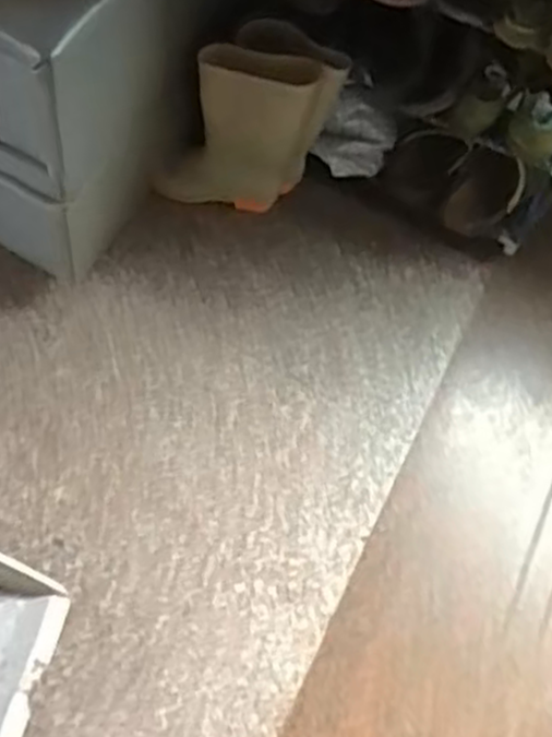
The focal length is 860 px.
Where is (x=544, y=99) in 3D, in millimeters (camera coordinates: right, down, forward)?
(382, -381, 1200)

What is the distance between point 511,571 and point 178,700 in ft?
1.451

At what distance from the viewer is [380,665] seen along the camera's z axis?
1.127 meters

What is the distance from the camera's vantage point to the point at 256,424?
1.228 m

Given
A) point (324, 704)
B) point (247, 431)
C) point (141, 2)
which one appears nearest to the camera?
point (141, 2)

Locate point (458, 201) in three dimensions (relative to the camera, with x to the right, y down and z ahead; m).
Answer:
(0.296, -0.274, 1.394)

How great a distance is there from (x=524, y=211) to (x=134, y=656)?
2.830ft

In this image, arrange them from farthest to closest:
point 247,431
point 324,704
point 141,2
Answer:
1. point 247,431
2. point 324,704
3. point 141,2

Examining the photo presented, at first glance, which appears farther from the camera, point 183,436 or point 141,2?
point 183,436

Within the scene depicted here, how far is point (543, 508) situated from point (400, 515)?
19.3 centimetres

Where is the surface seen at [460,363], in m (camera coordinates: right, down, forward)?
(0.272, -0.015, 1.326)

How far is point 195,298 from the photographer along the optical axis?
51.08 inches

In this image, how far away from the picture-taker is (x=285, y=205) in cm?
137.3

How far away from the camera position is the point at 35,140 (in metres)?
0.969

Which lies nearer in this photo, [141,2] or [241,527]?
[141,2]

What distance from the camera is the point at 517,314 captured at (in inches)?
54.06

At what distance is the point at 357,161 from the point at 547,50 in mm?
403

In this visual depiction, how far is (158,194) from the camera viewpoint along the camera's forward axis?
131.7 cm

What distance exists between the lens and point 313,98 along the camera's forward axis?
114.6cm

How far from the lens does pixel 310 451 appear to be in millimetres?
1225

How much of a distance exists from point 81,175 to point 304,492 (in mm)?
512

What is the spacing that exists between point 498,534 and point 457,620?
12.3cm
